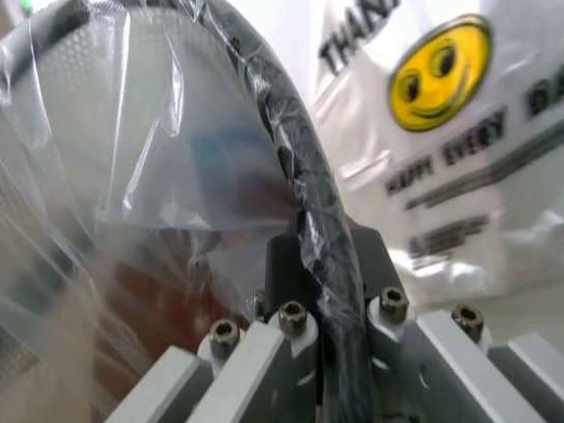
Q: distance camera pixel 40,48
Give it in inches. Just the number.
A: 6.1
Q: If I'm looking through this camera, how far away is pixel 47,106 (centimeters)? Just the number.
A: 16.5
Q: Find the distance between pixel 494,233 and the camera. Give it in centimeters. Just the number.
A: 32.5
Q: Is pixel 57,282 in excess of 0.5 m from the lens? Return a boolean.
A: false
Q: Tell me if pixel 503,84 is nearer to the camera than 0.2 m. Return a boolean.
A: false
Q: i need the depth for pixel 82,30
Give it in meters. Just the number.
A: 0.149
